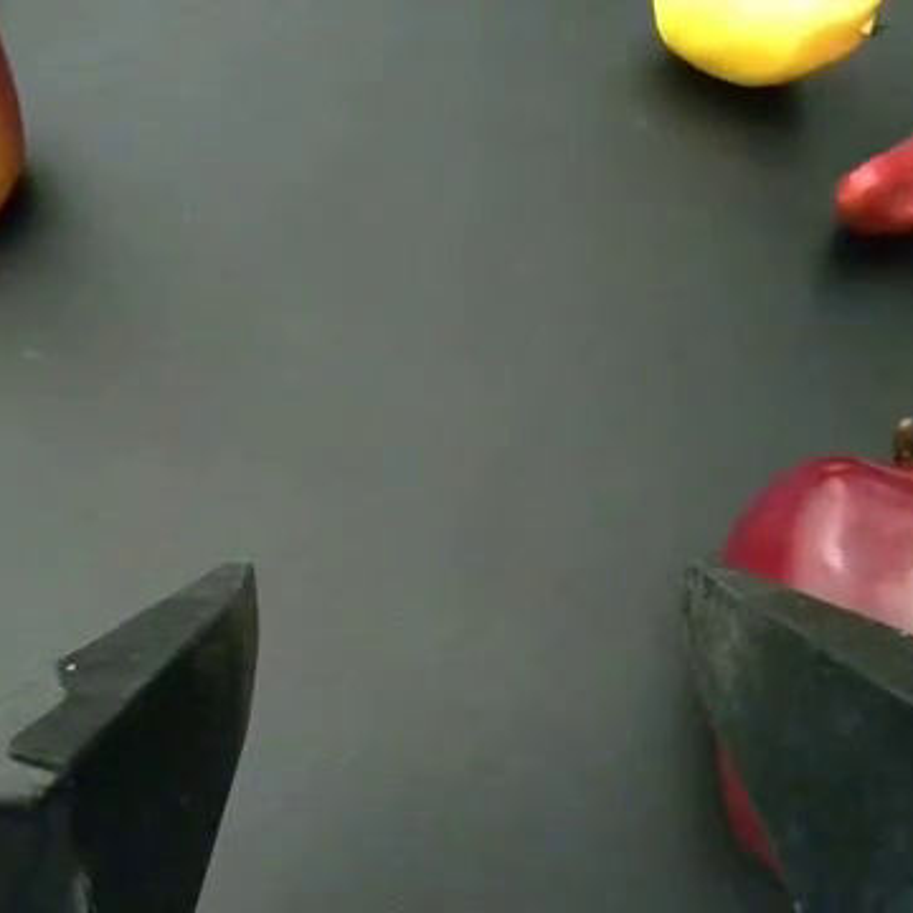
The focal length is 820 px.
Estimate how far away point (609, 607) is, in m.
0.198
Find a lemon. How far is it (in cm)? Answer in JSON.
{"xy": [757, 41], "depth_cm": 24.1}
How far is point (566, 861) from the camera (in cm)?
17.3
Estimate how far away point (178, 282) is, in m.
0.248
